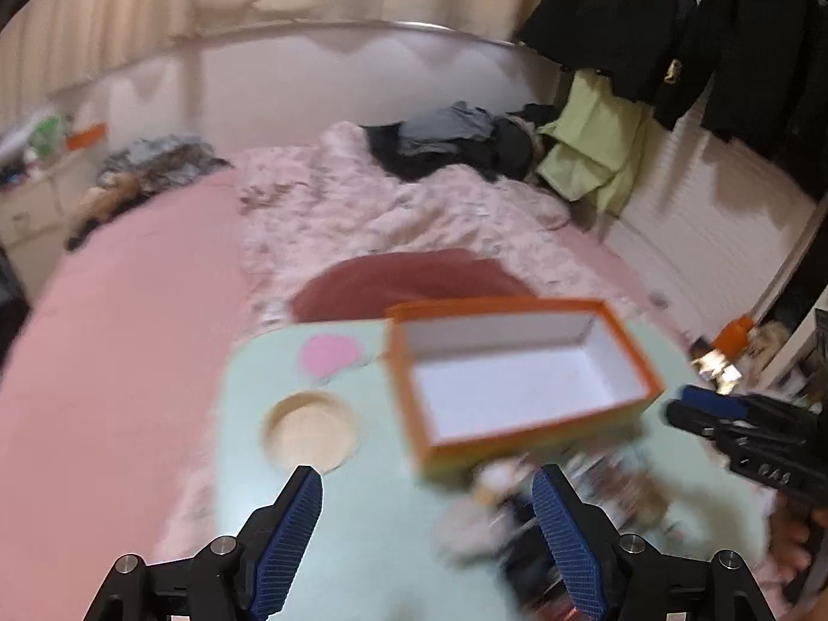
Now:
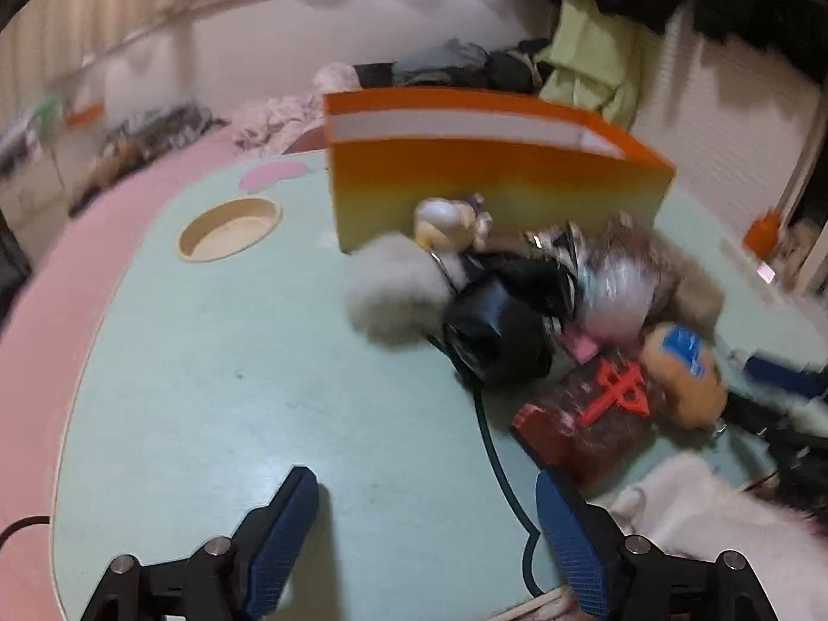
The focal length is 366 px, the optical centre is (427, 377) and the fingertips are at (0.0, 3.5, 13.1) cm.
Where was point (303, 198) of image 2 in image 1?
[367, 401]
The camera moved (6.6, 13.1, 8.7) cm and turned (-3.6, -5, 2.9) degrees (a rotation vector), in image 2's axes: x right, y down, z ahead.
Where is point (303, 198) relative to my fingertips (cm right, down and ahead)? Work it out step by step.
In image 1: (367, 401)
Lens distortion: too large to triangulate
Estimated depth: about 22.9 cm
Right of the camera: about -8.8 cm
Down from the camera: about -12.8 cm
From the fingertips = (right, down, depth) - fingertips = (-8.8, -12.8, 22.9) - (0.0, 3.5, 13.1) = (-8.8, -16.3, 9.8) cm
Would the fingertips close on that exact spot? no
